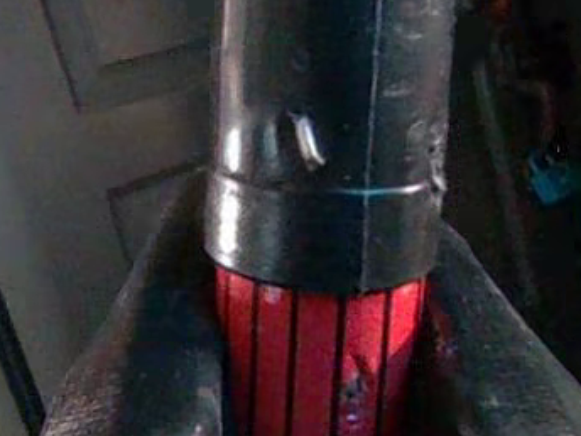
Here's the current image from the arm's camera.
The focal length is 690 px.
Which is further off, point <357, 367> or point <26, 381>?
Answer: point <26, 381>
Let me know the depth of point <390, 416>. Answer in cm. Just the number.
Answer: 6.6
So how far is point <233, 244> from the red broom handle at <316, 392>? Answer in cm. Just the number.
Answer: 1.6
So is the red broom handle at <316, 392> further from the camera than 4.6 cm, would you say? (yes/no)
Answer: yes
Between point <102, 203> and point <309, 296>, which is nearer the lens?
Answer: point <309, 296>
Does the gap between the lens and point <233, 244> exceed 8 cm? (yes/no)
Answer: no
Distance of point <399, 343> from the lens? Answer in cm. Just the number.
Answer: 6.5
